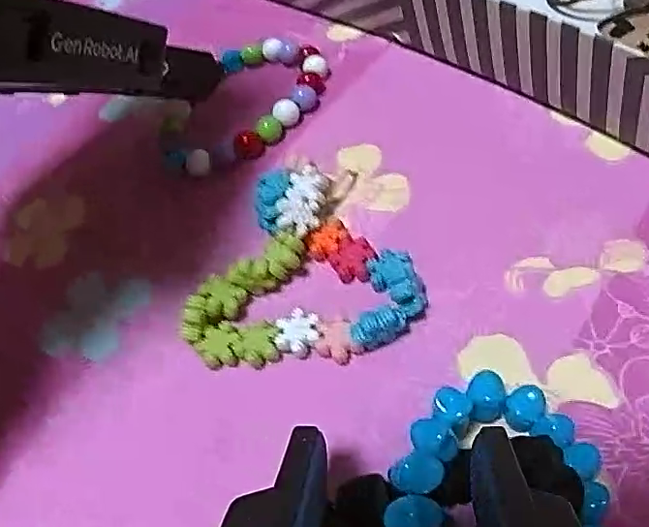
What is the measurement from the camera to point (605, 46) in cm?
14.6

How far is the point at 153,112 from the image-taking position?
24.0 centimetres

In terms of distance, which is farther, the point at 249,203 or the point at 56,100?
the point at 56,100

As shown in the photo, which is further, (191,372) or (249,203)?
(249,203)

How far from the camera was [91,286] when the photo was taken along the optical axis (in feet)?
0.63

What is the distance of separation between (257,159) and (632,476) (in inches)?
6.05

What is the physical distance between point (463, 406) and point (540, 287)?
1.75 inches

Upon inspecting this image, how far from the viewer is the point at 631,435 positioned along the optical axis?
12.1cm

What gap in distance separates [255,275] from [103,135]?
0.12 meters

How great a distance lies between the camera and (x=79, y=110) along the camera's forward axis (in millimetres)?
261

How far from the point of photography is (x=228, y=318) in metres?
0.17

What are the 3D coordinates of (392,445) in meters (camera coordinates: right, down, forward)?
(0.016, 0.043, 0.136)

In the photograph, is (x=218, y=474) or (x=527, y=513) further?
(x=218, y=474)

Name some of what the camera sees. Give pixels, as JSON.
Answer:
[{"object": "blue bead bracelet", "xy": [431, 518]}, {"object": "flower-bead chain", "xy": [305, 276]}]

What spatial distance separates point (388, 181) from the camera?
0.18 m

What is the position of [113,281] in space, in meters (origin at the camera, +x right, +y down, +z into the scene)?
(-0.070, 0.005, 0.190)

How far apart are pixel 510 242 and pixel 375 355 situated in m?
0.05

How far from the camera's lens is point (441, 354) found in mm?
147
